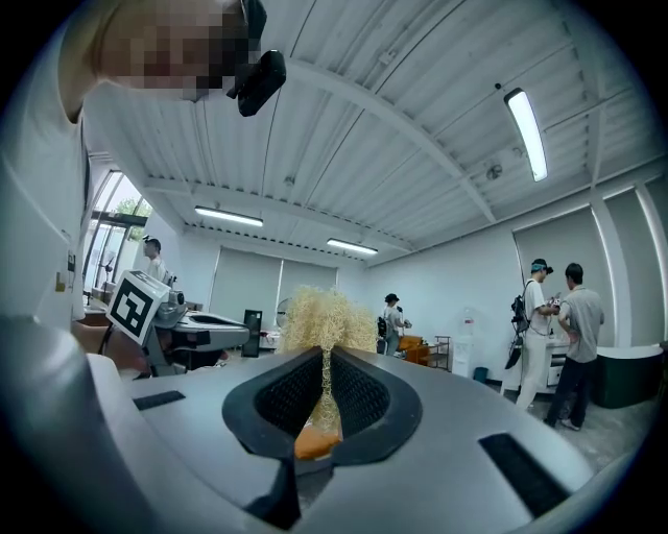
What depth would a depth sensor at the camera report for point column 414, row 326? Measure in feet. Answer: 10.7 feet
Estimate the camera's range to point column 402, row 252. Measure in feet. Answer: 12.4 feet
Taking depth into account, what's the distance between the sponge at column 321, row 319 and point column 218, row 284? Measure in feet. Answer: 13.5 feet
